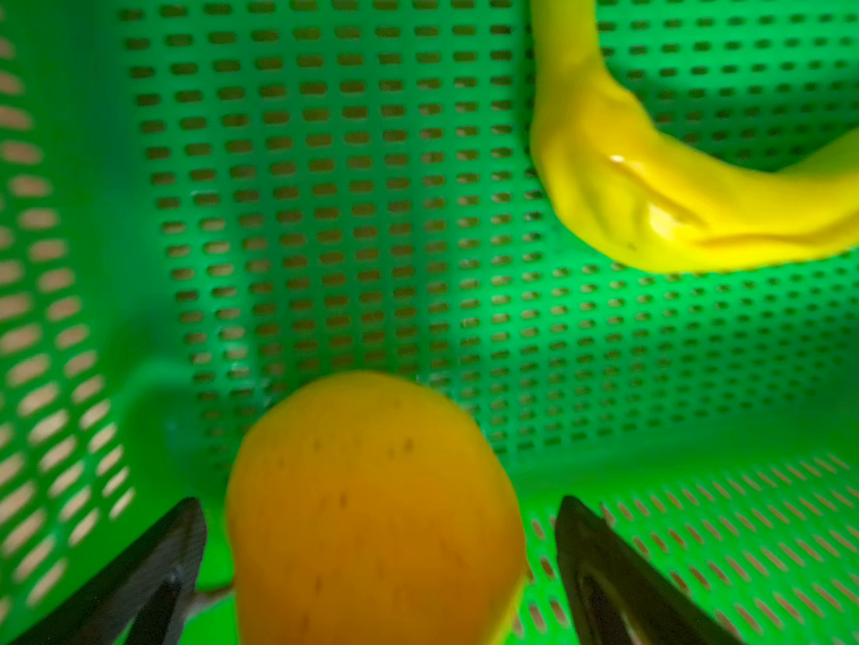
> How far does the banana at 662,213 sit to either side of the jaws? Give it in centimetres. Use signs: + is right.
7.8
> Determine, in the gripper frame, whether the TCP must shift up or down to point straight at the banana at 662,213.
up
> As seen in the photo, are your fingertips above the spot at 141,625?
yes
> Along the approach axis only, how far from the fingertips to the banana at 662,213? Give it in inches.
1.4
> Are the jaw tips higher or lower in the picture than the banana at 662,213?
lower
